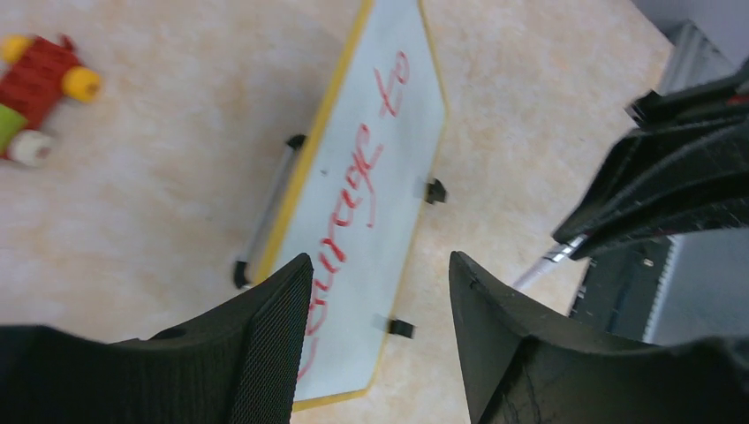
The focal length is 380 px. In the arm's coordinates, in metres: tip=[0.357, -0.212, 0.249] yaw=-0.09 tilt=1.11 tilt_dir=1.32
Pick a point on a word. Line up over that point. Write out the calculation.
Word: at (331, 255)
Going straight down, the gripper lands at: (335, 273)
Error right in the image ≈ -0.003 m
Error up in the image ≈ 0.011 m
Image right, in the arm's axes = (cos(yaw), sin(yaw)) = (cos(-0.09), sin(-0.09)) = (0.996, -0.090)
Image up, in the arm's axes = (-sin(yaw), cos(yaw)) = (0.090, 0.996)
Move = error right × image right + error up × image up = -0.003 × (0.996, -0.090) + 0.011 × (0.090, 0.996) = (-0.002, 0.011) m
Goal = tip + move = (0.357, -0.212) + (-0.002, 0.011) = (0.355, -0.201) m
Length of the move = √((-0.002)² + 0.011²) = 0.011 m
Lined up to begin with (within 0.02 m)? 0.011 < 0.02, so yes
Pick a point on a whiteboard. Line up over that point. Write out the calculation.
Whiteboard: at (351, 203)
Going straight down, the gripper lands at: (335, 273)
Error right in the image ≈ 0.009 m
Error up in the image ≈ 0.045 m
Image right, in the arm's axes = (cos(yaw), sin(yaw)) = (cos(-0.09), sin(-0.09)) = (0.996, -0.090)
Image up, in the arm's axes = (-sin(yaw), cos(yaw)) = (0.090, 0.996)
Move = error right × image right + error up × image up = 0.009 × (0.996, -0.090) + 0.045 × (0.090, 0.996) = (0.013, 0.044) m
Goal = tip + move = (0.357, -0.212) + (0.013, 0.044) = (0.370, -0.168) m
Length of the move = √(0.013² + 0.044²) = 0.046 m
Lined up to begin with (within 0.02 m)? 0.046 ≥ 0.02, so no
